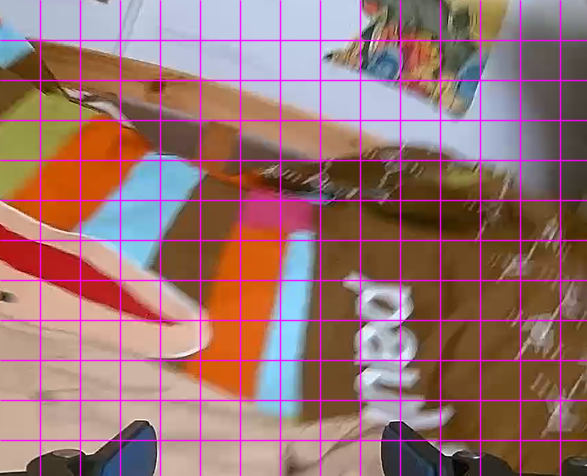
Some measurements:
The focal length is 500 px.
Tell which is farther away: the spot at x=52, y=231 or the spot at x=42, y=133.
the spot at x=42, y=133
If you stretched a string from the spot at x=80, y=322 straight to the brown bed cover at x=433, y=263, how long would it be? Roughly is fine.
15in
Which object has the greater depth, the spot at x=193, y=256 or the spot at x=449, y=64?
the spot at x=449, y=64
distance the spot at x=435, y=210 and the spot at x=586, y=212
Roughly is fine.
12in
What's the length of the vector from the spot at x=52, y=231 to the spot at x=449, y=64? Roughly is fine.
24in
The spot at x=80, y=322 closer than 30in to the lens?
yes
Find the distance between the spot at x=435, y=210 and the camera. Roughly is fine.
24in
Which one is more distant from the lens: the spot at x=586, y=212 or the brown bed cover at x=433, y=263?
the spot at x=586, y=212
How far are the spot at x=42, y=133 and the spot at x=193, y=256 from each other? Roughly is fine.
10in
